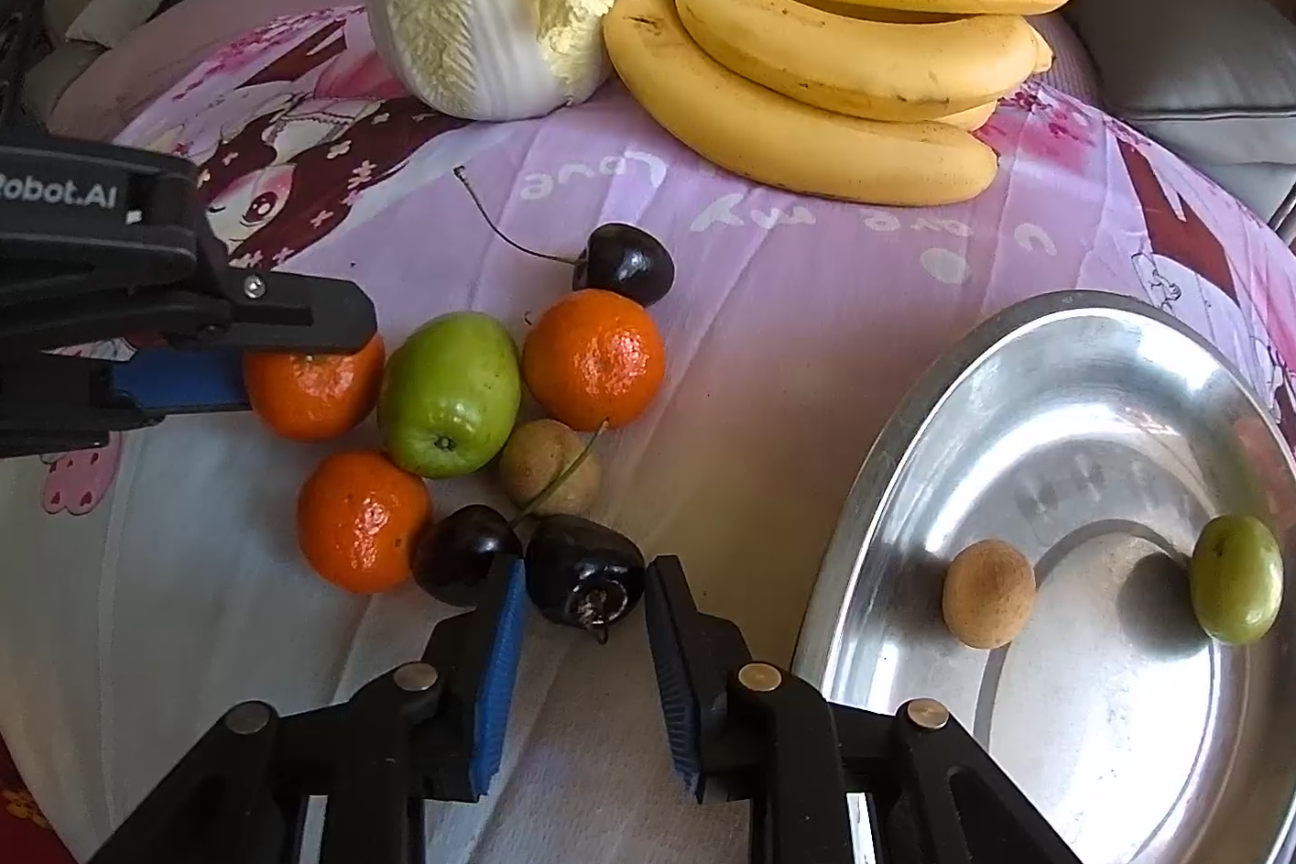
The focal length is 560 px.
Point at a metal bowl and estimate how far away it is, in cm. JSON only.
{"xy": [1034, 440], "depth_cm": 12.6}
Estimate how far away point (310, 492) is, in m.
0.13
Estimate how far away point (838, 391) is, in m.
0.15
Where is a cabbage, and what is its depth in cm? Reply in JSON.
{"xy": [454, 22], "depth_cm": 16.8}
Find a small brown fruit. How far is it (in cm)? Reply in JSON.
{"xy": [540, 448], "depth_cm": 13.9}
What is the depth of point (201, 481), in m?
0.17
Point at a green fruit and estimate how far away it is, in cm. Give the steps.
Position in the image: (449, 390)
Edge pixels: (441, 316), (456, 476)
Size in pixels = √((456 - 441)² + (476 - 316)²) = 161 px
Physical size ≈ 4.1 cm
Distance from the camera = focal length · physical size / size in pixels = 560 · 4.1 / 161 = 14.3 cm
